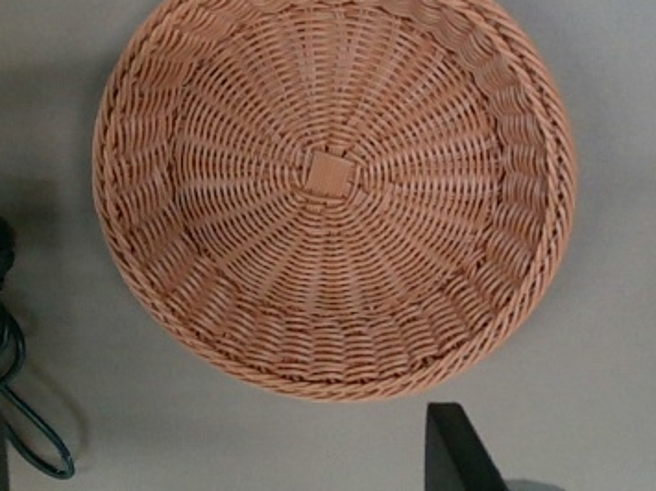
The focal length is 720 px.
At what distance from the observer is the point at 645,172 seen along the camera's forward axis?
1.519 feet

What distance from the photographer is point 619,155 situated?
460mm

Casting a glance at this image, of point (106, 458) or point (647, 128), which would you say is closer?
point (647, 128)

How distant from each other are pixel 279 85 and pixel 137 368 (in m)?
0.256

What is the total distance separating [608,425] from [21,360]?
0.444m

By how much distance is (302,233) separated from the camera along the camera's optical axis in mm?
491

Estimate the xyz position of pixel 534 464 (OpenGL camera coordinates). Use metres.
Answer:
(0.156, -0.164, -0.561)

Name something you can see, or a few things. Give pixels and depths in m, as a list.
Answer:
- whole basket [333, 167]: 0.468 m

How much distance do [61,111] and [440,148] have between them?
260 mm

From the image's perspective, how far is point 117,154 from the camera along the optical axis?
1.450 ft

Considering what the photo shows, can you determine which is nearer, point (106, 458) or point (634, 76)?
point (634, 76)

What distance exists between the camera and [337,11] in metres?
0.427

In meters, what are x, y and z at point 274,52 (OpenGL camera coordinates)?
(-0.034, 0.122, -0.442)

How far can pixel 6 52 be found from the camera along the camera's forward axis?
47.3cm

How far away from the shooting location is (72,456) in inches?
23.92

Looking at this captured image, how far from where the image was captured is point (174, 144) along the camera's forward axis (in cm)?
47.1

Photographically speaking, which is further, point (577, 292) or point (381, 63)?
point (577, 292)

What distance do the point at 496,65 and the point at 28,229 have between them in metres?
0.353
